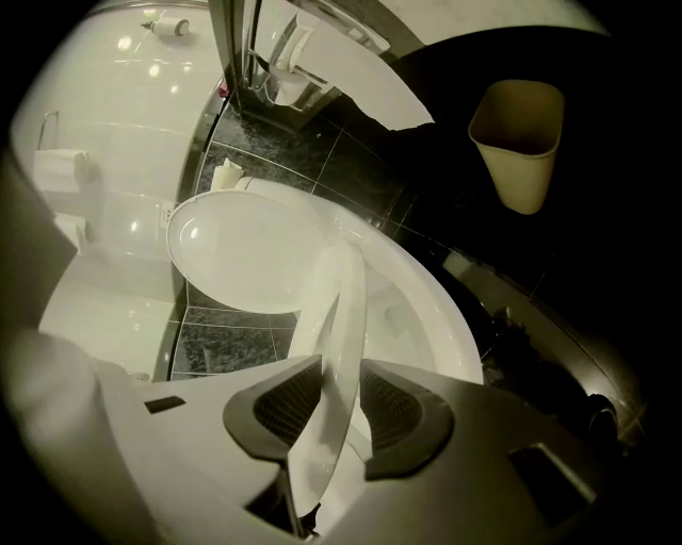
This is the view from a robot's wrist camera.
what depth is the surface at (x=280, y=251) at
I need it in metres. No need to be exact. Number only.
0.41

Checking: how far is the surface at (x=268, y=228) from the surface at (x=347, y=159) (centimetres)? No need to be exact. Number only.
45

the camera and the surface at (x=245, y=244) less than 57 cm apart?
yes

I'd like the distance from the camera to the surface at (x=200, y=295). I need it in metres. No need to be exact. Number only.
0.59

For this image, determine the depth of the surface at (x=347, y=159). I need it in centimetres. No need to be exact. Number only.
56

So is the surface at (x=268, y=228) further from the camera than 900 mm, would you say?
no

